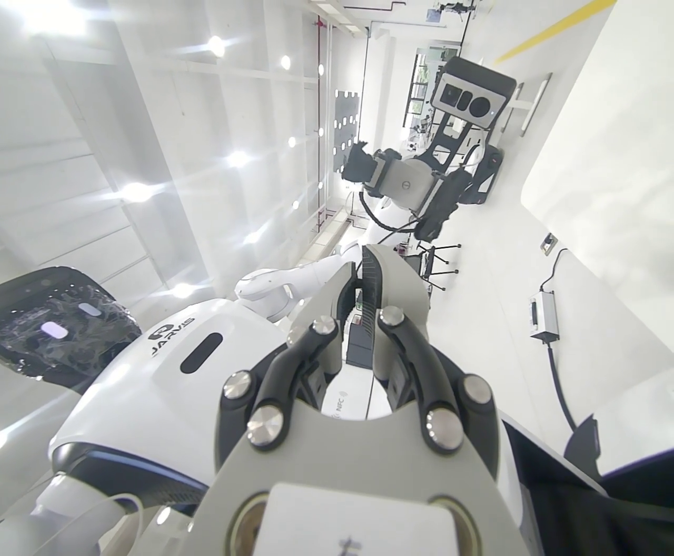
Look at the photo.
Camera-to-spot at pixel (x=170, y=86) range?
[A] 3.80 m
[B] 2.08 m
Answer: A
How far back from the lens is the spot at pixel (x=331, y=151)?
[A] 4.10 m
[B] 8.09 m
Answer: B
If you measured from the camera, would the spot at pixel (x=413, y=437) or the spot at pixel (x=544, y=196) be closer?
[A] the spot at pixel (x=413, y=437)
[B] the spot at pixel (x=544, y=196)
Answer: A
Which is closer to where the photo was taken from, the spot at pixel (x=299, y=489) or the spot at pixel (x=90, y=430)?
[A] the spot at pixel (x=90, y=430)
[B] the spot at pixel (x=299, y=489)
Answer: B
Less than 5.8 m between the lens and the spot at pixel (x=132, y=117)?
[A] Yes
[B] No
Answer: A
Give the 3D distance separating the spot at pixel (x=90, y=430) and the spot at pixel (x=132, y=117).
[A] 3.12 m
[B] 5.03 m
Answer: B
